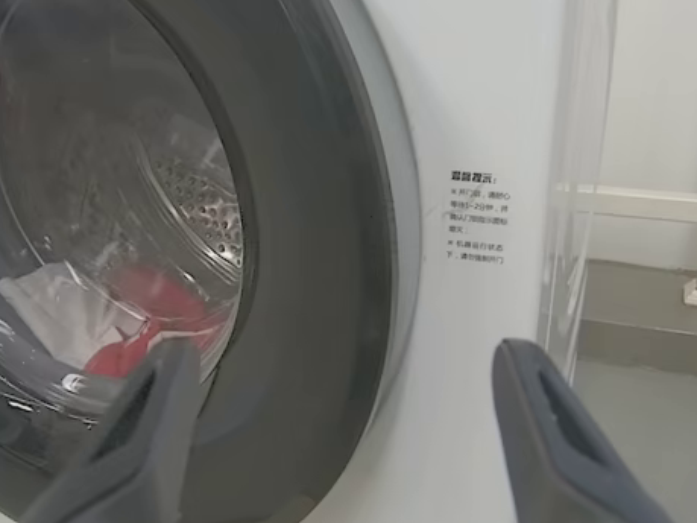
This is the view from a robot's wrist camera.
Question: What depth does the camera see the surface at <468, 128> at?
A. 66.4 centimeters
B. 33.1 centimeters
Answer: B

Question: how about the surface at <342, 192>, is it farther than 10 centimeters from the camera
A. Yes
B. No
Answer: A

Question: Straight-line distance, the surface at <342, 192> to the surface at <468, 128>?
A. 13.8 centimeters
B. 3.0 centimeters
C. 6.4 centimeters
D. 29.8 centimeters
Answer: C

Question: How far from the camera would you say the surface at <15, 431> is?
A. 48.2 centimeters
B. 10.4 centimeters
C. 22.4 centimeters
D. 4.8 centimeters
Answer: A

